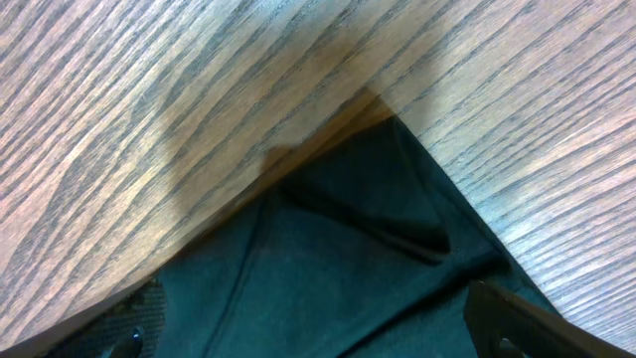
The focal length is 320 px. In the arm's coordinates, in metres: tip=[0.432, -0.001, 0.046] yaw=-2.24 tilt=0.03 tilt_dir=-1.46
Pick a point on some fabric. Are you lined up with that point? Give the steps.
Fabric: at (330, 274)
Going straight down, the gripper lands at: (313, 210)
Gap right in the image: about 0.008 m
Gap up in the image: about -0.034 m
Image right, in the arm's axes = (cos(yaw), sin(yaw)) = (cos(-2.24), sin(-2.24)) = (-0.620, -0.784)
Image up, in the arm's axes = (-sin(yaw), cos(yaw)) = (0.784, -0.620)
Move = gap right * image right + gap up * image up = 0.008 * (-0.620, -0.784) + (-0.034) * (0.784, -0.620) = (-0.032, 0.015) m
New position = tip + move = (0.432, -0.001) + (-0.032, 0.015) = (0.400, 0.014) m
Length of the move = sqrt((-0.032)^2 + 0.015^2) = 0.035 m
Lined up (within 0.02 m)? 0.035 >= 0.02, so no
